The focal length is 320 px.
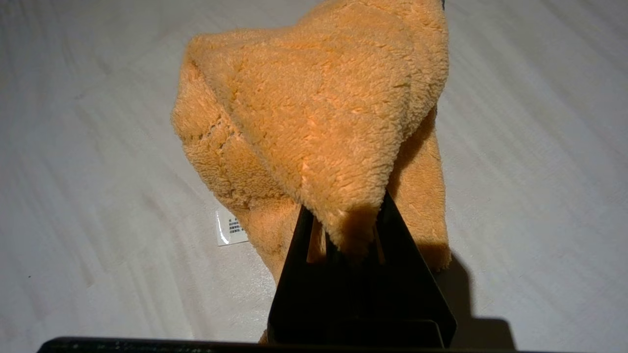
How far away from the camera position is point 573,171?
0.177 meters

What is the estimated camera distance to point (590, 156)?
0.178m

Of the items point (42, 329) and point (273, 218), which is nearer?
point (273, 218)

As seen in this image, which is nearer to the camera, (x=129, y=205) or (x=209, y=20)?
(x=129, y=205)

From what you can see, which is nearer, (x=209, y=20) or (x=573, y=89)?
(x=573, y=89)

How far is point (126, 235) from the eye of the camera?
20.2cm

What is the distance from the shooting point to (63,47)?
260mm

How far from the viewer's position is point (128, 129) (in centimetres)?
22.6

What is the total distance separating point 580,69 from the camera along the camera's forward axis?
0.194m

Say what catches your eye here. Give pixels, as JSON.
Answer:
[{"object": "cloth", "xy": [319, 113]}]

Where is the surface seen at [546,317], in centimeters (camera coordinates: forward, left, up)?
(15.8, -11.5, -6.9)

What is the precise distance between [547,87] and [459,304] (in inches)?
5.56

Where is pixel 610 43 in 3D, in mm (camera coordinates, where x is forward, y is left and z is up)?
(197, -182, 85)

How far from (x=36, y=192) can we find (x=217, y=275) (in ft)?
0.493

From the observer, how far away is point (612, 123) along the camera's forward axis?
182 mm

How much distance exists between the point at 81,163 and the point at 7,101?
0.321 ft

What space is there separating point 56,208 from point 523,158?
0.300m

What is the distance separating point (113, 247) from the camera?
7.88 inches
